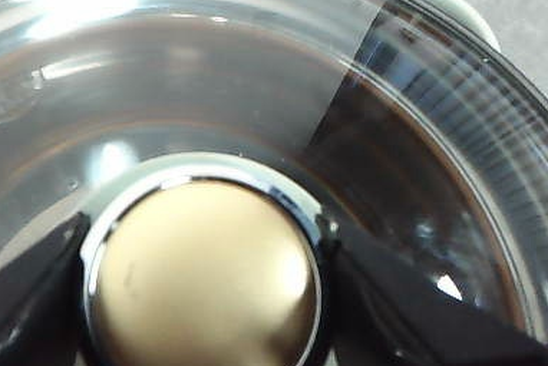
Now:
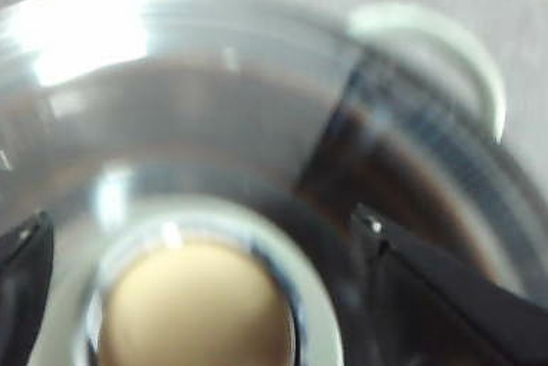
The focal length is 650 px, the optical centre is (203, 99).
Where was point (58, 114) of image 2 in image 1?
[52, 69]
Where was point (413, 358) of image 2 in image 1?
on the gripper
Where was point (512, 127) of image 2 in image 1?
hidden
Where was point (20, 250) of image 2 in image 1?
on the gripper
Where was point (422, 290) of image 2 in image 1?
on the gripper
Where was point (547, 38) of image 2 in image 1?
out of view
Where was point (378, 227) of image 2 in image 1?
on the gripper
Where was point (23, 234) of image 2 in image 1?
on the gripper
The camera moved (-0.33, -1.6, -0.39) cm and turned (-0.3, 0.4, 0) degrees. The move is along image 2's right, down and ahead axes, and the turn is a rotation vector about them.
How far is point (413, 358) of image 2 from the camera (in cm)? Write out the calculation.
Match in image 1: it moves with the camera, so can't triangulate
Estimated depth ≈ 10.3 cm
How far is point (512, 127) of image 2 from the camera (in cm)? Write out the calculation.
Match in image 1: hidden, so can't triangulate
Estimated depth ≈ 37.2 cm
